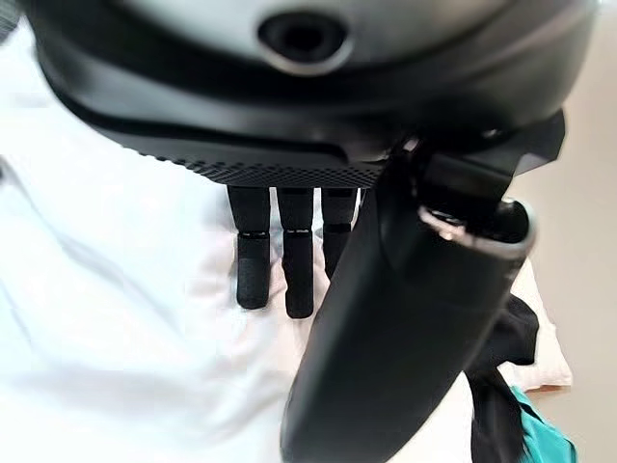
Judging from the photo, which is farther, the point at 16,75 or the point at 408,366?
the point at 16,75

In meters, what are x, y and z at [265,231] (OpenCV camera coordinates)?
(-0.029, -0.006, 0.152)

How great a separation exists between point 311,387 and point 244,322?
83 millimetres

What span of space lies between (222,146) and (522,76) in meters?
0.055

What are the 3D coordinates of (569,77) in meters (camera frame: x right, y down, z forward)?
(0.044, -0.029, 0.052)

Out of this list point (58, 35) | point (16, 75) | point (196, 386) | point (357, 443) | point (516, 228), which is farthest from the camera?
point (16, 75)

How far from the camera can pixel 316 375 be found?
0.082 meters

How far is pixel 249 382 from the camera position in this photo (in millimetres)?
150

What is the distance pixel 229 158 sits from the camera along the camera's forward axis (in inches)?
2.66

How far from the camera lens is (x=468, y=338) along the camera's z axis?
6.7 centimetres

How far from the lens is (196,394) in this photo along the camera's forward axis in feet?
0.493

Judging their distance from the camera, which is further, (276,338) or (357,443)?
(276,338)

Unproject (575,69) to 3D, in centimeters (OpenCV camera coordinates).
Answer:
(4.5, -3.1, 5.1)

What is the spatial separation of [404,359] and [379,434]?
0.028 m

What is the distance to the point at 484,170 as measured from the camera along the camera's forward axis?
0.061 meters

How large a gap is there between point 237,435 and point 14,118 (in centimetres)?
25.6

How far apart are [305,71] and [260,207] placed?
103mm

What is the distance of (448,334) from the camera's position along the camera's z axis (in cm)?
6.6

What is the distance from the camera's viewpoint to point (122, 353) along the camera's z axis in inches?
6.26

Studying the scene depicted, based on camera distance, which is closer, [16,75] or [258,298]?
[258,298]

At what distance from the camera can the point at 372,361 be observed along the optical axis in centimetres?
7.2

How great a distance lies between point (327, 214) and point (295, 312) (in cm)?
5.6

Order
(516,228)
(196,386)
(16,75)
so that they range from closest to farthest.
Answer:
(516,228) < (196,386) < (16,75)
